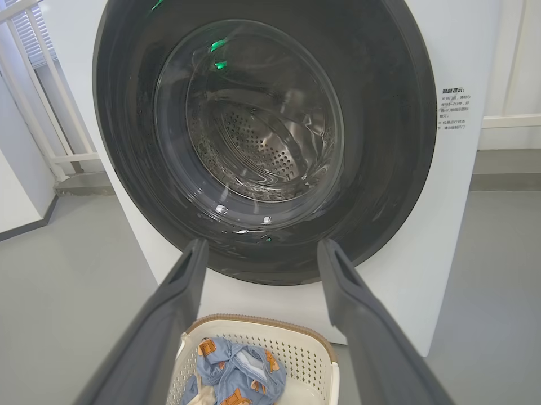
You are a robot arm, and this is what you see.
(1) How far is pixel 519,138 from where the picture was taken?
Solution: 1.082 meters
(2) Compute the depth of the clothes located at 237,374 in camera coordinates.
Solution: 0.439 meters
(3) the depth at the door located at 389,140?
Solution: 0.298 meters
(4) I want to know how far pixel 266,100 is from the camera.
Solution: 0.385 meters
(5) What's the camera's distance to pixel 244,189?
Solution: 0.464 meters
(6) Quick sanity check: pixel 377,180 more than 0.5 meters out from the camera? Reply YES or NO.
Solution: NO
(7) Depth to pixel 120,161, please.
Solution: 0.423 meters
